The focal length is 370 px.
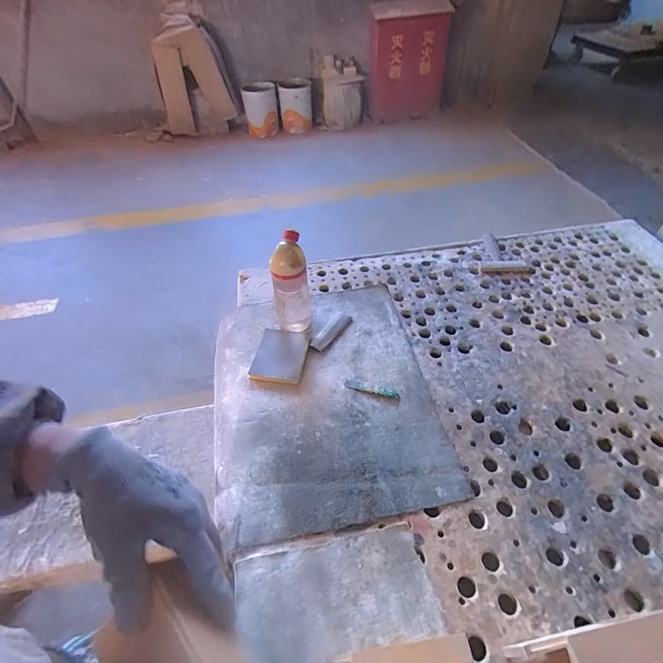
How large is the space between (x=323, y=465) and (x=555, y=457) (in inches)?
14.59

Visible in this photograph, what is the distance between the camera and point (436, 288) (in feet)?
2.945

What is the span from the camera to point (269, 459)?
61.4 cm

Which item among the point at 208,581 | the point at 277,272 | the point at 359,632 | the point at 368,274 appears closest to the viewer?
the point at 208,581

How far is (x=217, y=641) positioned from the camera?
274 mm

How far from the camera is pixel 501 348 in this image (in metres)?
0.745

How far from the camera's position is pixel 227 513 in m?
0.576

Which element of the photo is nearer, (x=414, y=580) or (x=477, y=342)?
(x=414, y=580)

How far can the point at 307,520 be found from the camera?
548mm

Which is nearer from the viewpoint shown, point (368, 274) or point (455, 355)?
point (455, 355)

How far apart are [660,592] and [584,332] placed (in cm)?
45.2

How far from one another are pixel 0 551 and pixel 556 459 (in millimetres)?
1135

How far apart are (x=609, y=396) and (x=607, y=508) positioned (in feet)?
0.683

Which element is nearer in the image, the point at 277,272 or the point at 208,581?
the point at 208,581

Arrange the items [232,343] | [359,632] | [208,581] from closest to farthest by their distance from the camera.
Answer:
1. [208,581]
2. [359,632]
3. [232,343]

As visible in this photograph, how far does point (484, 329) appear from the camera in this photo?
0.788 metres

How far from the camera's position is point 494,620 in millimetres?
468

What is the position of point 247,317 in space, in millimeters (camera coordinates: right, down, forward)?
(-198, -33, 878)

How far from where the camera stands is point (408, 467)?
59.5 centimetres

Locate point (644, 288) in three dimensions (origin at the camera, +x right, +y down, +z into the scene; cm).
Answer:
(71.0, -9.7, 84.7)

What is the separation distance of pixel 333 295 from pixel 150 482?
66.7 cm

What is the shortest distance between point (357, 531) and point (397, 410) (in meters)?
0.210

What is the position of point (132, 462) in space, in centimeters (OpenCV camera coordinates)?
(-16.4, 10.8, 30.8)
